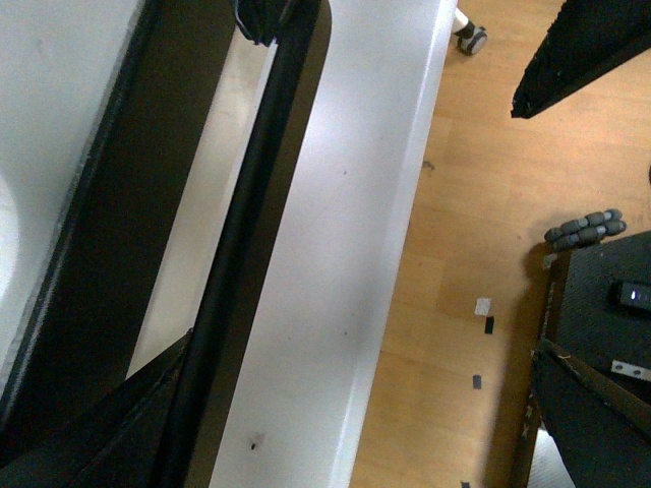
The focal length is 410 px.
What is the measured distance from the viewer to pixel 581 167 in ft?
3.634

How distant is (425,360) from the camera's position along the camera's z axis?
1.048 metres

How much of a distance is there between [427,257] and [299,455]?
0.942 metres

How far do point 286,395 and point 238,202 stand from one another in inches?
7.29

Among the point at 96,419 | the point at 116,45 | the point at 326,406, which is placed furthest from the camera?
the point at 326,406

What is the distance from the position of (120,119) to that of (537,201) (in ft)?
3.932

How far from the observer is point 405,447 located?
3.323 feet

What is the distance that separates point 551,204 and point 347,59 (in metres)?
1.020

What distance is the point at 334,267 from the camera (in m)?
0.248

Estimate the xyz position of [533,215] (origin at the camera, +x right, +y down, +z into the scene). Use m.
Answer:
(0.567, -0.096, 1.101)

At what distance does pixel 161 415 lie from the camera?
0.083m

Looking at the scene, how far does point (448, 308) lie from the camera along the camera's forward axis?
107.1 cm

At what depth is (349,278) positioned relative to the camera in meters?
0.245

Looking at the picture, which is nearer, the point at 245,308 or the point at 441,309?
the point at 245,308

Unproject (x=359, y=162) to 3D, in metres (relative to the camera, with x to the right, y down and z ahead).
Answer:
(0.022, -0.056, 0.258)

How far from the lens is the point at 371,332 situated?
0.236m

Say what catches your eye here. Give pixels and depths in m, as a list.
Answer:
- long black bar handle (244, 234): 0.081 m
